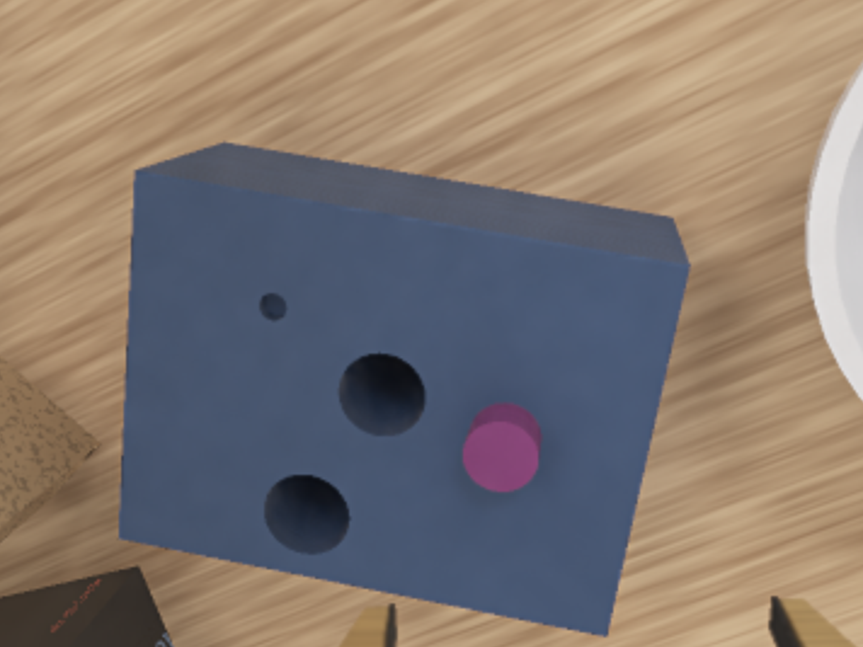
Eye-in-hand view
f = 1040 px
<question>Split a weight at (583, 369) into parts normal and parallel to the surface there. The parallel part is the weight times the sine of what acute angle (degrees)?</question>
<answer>About 0°.</answer>
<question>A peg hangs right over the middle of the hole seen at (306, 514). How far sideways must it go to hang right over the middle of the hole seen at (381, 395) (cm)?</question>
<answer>About 2.9 cm.</answer>
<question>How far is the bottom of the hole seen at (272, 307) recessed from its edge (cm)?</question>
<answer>About 0.4 cm.</answer>
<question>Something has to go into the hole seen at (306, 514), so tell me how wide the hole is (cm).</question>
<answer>About 1.7 cm.</answer>
